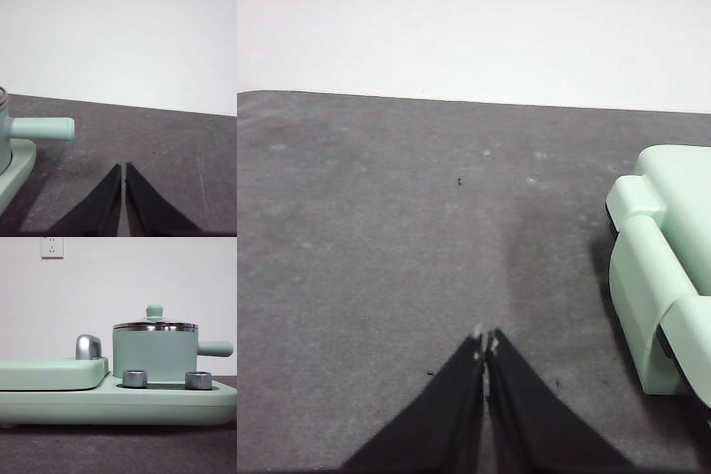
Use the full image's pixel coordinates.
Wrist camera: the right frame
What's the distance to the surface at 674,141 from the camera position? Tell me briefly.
The estimated depth of the surface at 674,141 from the camera is 58.2 centimetres.
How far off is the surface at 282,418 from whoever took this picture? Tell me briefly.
In camera coordinates, the surface at 282,418 has a depth of 23.2 centimetres.
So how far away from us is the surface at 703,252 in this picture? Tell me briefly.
The z-distance from the camera to the surface at 703,252 is 22.6 centimetres.
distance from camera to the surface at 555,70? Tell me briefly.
The surface at 555,70 appears at a camera distance of 66.7 centimetres.
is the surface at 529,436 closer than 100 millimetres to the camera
yes
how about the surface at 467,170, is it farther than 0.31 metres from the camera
yes
